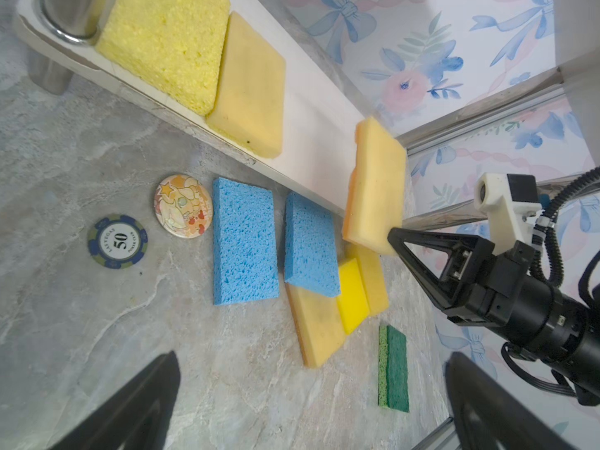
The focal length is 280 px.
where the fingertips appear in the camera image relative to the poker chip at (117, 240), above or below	Below.
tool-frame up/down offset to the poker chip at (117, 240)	0.030 m down.
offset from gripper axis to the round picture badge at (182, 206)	0.117 m to the left and 0.027 m down.
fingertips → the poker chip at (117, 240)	0.195 m.
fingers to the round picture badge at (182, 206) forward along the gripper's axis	0.172 m.
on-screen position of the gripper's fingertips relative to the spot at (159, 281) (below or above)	Below.
